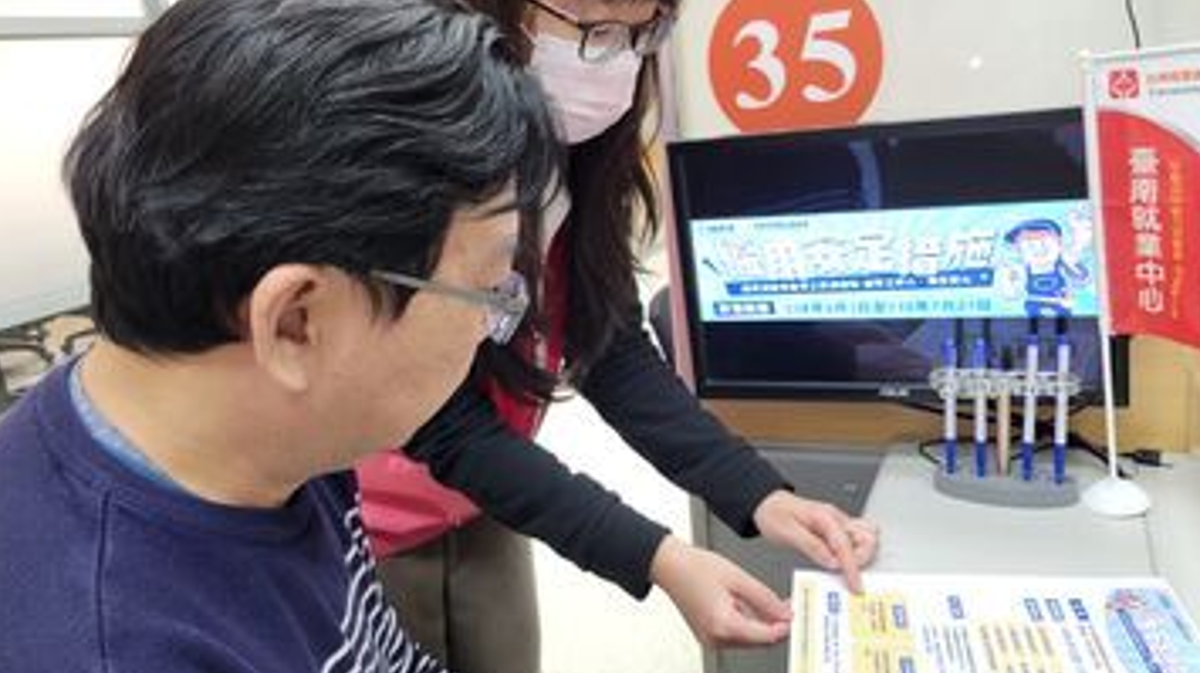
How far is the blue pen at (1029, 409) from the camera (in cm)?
96.8
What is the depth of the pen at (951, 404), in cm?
100.4
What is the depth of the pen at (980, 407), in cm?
99.1
